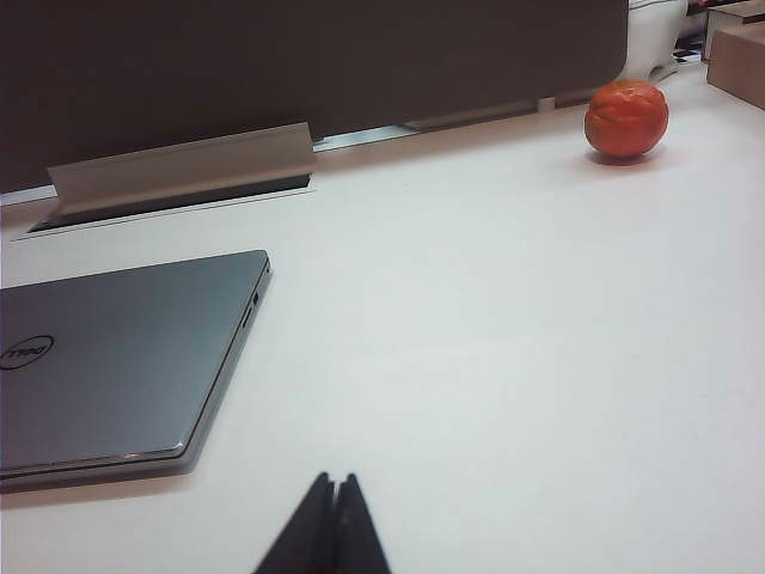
Query: Depth reading at the laptop?
1) 371 mm
2) 674 mm
3) 205 mm
4) 1222 mm
Result: 1)
Query: What would you say the width of the orange fruit is?
1) 148 mm
2) 74 mm
3) 599 mm
4) 298 mm
Result: 2)
Query: Can you tell how far the orange fruit is from the camera?
1) 517 mm
2) 1058 mm
3) 252 mm
Result: 1)
